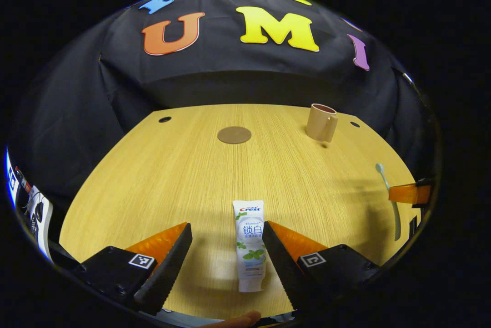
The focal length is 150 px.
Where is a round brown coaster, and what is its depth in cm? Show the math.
Pixel: (234, 135)
Opposite edges: (217, 135), (251, 135)
Size in pixels = 251 - 217 = 34 px
Actual size ≈ 8.2 cm
Distance from the camera = focal length × actual size / size in pixels = 150 × 8.2 / 34 = 36.2 cm
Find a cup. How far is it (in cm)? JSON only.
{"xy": [321, 121], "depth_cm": 27.2}
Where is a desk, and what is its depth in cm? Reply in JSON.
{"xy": [193, 172], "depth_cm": 25.0}
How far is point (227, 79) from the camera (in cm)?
44.7
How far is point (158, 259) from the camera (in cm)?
7.4
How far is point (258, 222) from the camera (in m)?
0.164
